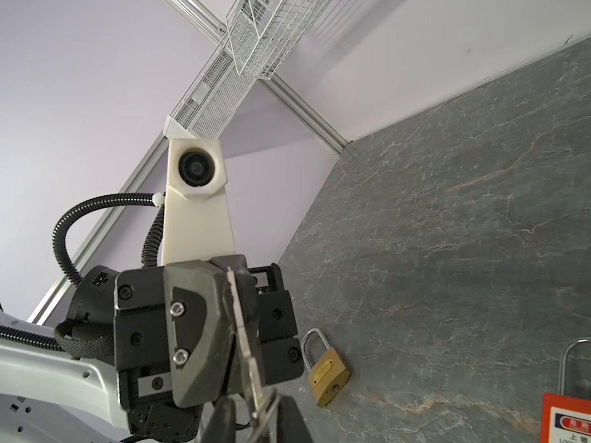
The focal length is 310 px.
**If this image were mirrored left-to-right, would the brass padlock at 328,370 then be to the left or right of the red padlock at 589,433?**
right

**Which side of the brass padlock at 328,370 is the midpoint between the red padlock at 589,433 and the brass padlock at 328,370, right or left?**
right

